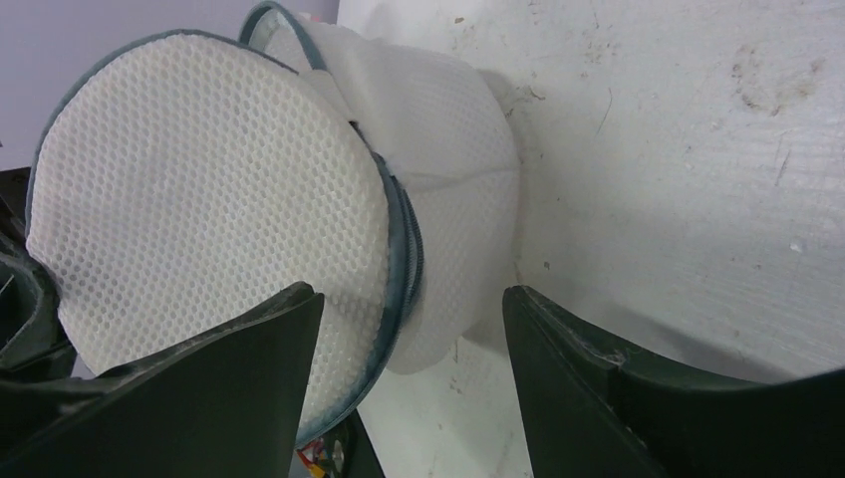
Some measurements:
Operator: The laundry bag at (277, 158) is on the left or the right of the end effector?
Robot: left
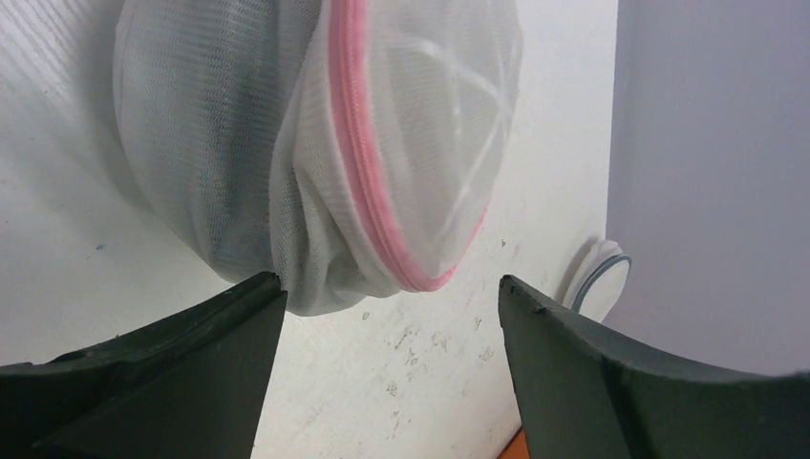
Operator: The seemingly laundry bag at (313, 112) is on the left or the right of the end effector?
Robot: left
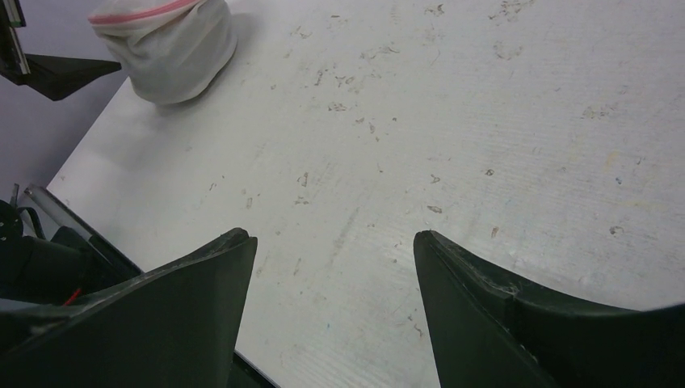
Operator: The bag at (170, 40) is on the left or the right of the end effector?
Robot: left
